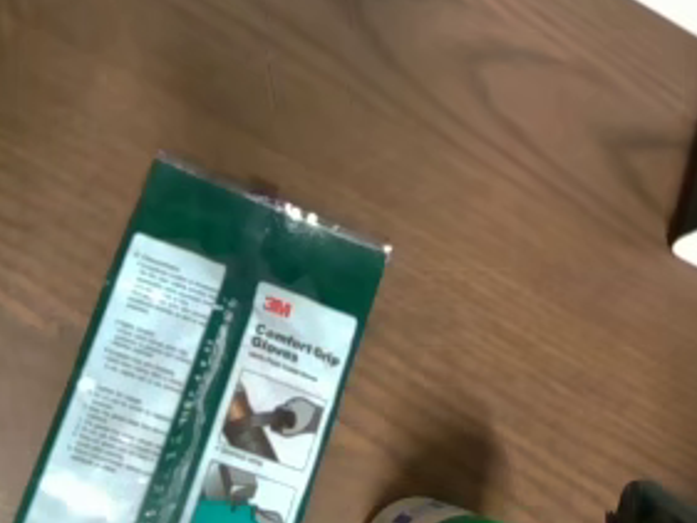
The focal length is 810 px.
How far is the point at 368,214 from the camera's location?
466 millimetres

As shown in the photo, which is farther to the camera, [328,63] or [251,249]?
[328,63]

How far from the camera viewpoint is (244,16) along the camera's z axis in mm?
457

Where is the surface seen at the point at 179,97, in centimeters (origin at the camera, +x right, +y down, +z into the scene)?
(-9.4, -9.1, 43.8)

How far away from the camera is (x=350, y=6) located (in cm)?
48.1

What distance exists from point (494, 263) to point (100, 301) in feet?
0.756

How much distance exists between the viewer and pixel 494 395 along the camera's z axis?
0.478 m

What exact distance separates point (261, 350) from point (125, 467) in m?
0.090

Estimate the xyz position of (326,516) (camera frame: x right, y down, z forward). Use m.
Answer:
(-0.013, 0.136, 0.435)

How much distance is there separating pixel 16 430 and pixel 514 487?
0.907ft

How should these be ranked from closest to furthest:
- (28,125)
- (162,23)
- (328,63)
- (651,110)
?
(28,125) → (162,23) → (328,63) → (651,110)

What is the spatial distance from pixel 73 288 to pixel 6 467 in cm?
9.3

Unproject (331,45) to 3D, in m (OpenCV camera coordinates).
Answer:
(-0.011, -0.127, 0.473)

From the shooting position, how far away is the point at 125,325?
1.323ft

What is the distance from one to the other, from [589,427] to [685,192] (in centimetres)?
16.9

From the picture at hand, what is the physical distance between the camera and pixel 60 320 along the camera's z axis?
40.0cm

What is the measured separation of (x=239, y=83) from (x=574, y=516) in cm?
31.6

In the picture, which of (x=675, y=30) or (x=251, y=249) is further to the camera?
(x=675, y=30)

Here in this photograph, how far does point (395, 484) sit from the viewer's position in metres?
0.451

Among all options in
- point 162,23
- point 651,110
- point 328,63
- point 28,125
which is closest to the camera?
point 28,125

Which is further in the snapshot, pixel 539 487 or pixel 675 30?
pixel 675 30

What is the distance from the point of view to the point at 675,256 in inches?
21.06

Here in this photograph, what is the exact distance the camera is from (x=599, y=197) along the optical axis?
1.711 feet
